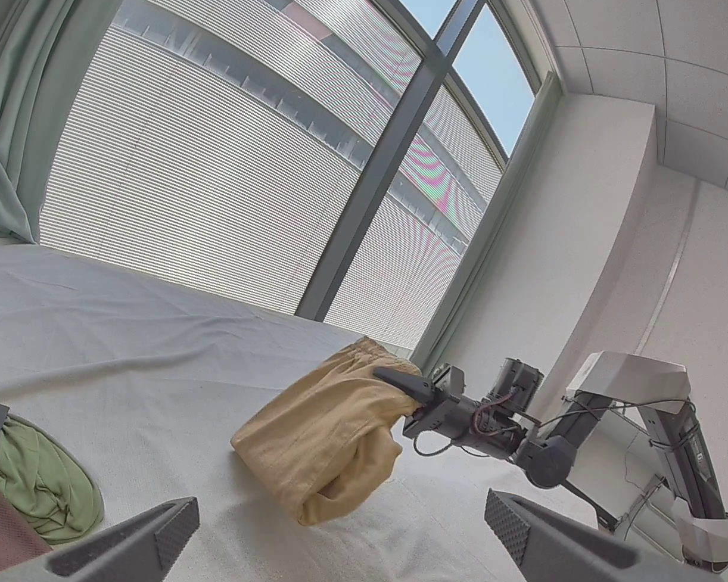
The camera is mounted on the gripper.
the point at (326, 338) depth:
52 inches
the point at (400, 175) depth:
67 inches
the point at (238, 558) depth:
9 inches
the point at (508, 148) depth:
91 inches
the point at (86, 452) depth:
10 inches
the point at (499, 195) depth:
86 inches
